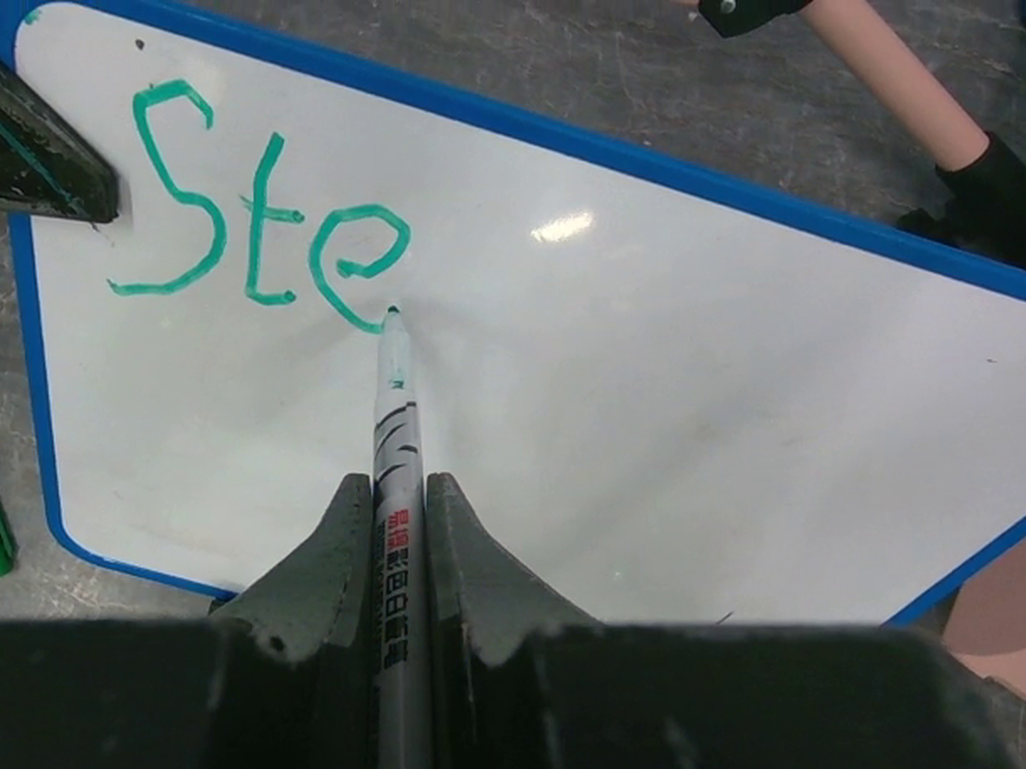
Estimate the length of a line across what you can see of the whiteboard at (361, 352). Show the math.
Actual size ≈ 30.2 cm
Endpoints: (15, 245), (999, 550)
Apparent size = √((999 − 15)² + (550 − 245)²) = 1030 px
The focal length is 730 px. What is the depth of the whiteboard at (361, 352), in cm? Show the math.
Depth = focal length × actual size / apparent size = 730 × 30.2 / 1030 = 21.4 cm
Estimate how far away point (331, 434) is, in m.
0.222
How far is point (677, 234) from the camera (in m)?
0.173
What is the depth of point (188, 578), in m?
0.280
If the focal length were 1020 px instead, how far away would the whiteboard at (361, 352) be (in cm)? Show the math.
Depth = focal length × actual size / apparent size = 1020 × 30.2 / 1030 = 29.9 cm
